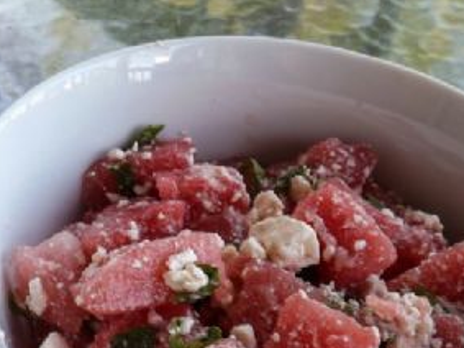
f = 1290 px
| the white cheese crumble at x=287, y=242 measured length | 0.018 meters |
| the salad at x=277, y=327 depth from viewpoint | 0.285 meters |
